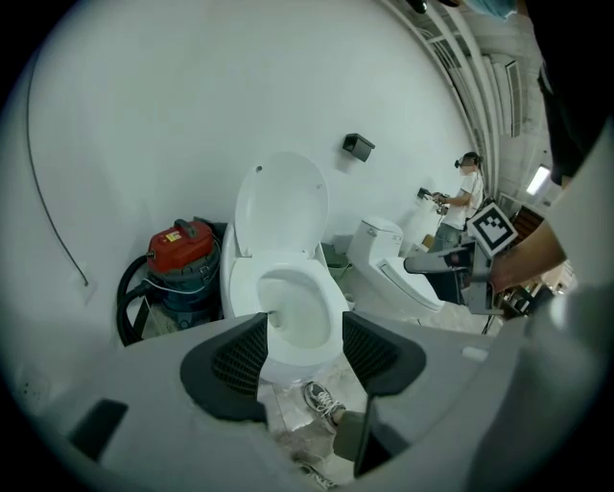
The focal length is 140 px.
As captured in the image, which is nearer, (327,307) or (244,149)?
(327,307)

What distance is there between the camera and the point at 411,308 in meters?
0.686

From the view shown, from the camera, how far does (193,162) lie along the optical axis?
58.4cm

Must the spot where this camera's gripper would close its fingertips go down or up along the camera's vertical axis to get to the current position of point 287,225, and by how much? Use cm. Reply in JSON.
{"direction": "up", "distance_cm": 12.6}

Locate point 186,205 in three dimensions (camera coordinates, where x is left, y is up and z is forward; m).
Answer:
(0.687, 0.216, 0.671)

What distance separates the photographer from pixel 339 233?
1.206 meters

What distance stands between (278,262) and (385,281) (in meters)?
0.653

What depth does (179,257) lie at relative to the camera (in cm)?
43.8

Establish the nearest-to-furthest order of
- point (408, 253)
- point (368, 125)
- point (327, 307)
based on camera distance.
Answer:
1. point (327, 307)
2. point (368, 125)
3. point (408, 253)

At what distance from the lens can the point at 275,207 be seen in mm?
537

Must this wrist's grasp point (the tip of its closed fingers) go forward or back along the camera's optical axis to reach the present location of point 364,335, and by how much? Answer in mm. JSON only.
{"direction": "back", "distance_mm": 40}

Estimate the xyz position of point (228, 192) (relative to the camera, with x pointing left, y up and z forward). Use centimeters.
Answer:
(44.6, 28.7, 74.0)

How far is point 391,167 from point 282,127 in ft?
3.115

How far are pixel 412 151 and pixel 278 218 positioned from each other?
1415mm

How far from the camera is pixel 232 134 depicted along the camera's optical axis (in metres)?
0.593

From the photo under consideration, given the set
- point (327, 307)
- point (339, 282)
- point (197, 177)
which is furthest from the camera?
point (339, 282)

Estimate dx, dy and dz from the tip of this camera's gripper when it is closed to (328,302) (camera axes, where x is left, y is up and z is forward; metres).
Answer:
(-0.062, -0.144, 0.352)

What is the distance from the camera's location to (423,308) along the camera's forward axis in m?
0.641

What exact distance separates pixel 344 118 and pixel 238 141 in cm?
66.3

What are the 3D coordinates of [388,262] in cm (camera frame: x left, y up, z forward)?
(-49.4, -12.1, 82.0)

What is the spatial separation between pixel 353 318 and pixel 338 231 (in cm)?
114.2

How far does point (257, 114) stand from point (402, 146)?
116.6 centimetres

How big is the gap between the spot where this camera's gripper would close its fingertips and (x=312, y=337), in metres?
0.419

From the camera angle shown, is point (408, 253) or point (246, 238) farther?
point (408, 253)

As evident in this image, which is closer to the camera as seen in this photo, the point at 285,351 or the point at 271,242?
the point at 285,351

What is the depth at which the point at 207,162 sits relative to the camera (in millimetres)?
617

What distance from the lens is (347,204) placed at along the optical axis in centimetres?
108.7
